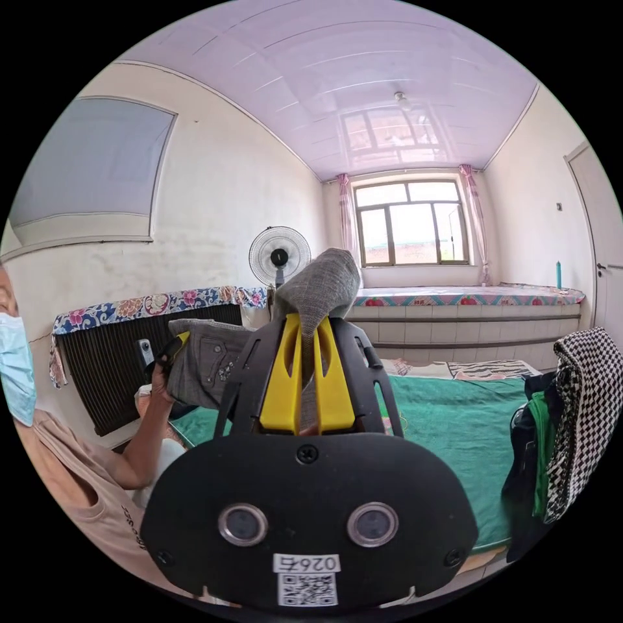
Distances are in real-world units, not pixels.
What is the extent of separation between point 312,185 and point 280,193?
4.002 feet

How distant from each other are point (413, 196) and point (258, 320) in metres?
3.70

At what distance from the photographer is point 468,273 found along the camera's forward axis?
2.64m

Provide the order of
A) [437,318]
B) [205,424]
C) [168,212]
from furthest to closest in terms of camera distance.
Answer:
[437,318] → [168,212] → [205,424]

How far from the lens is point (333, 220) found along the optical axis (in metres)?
3.35

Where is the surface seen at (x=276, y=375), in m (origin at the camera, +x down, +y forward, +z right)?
(0.026, 0.078, -0.015)

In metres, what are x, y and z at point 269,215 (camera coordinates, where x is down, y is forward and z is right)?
(-1.185, 1.907, -0.475)

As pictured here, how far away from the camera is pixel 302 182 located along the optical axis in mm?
2571

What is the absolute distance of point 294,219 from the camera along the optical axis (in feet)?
7.90

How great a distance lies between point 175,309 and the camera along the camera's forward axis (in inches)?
36.80

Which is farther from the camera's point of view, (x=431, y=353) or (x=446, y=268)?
(x=446, y=268)

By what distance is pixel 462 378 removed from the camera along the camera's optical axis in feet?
2.25

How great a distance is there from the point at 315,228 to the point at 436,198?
8.398 ft

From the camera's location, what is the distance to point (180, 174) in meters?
0.92

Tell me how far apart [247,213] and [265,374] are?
196.1 cm

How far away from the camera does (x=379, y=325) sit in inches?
59.03

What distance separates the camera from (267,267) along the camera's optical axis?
131.3cm

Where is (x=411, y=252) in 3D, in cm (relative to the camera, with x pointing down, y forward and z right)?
(-126.5, 315.0, 196.4)

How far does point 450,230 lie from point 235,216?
376.7 cm

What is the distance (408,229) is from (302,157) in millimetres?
2385

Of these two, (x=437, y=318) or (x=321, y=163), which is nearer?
(x=437, y=318)

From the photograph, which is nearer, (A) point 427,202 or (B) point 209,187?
(B) point 209,187

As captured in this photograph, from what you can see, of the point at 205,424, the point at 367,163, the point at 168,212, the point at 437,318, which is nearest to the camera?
the point at 205,424
